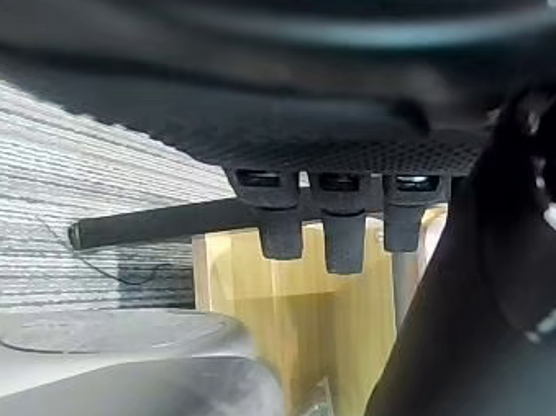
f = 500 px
- estimated depth of the point at (27, 374): 0.13 m
- 3D dist the point at (4, 393) to the point at (546, 348): 0.12 m
- the point at (127, 388) observed depth: 0.11 m
- Distance (the point at (27, 374), the point at (100, 94)): 0.09 m
